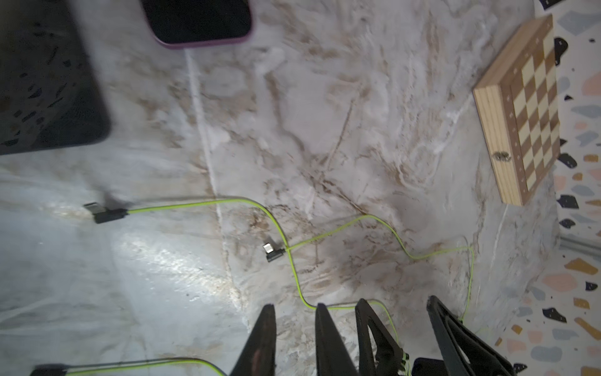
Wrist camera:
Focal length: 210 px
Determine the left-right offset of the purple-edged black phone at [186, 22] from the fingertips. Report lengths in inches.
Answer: Left by 2.9 inches.
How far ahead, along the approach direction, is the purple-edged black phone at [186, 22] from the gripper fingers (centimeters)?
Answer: ~11.5 centimeters.
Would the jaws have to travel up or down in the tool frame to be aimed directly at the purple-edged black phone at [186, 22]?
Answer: Up.
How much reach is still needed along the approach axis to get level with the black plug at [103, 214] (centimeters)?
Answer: ~6.5 centimeters.
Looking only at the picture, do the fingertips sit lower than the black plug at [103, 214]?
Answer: Yes.
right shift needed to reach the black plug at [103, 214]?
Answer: No.
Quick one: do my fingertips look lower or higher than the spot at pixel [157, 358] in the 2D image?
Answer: Higher.
